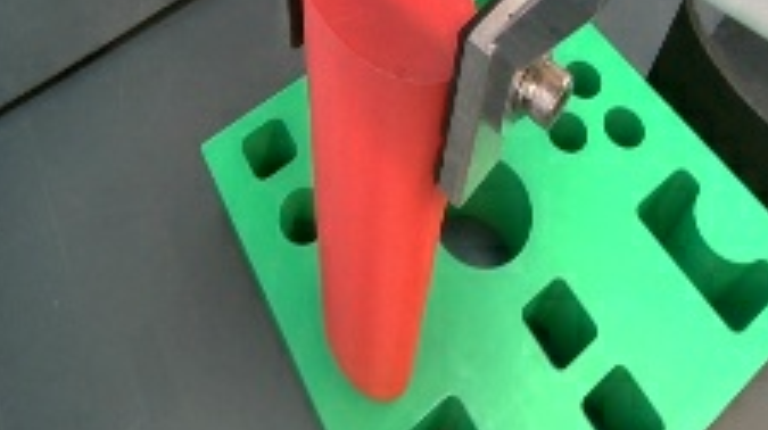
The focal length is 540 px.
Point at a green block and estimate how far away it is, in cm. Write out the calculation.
Pixel: (640, 288)
Endpoints: (311, 399), (752, 199)
Apparent size = √((752 − 311)² + (399 − 199)²) = 484 px
Real size ≈ 23.2 cm
Distance from the camera = focal length × real size / apparent size = 540 × 23.2 / 484 = 25.9 cm
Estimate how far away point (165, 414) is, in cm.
28.8
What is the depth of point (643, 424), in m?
0.239
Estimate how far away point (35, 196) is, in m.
0.350
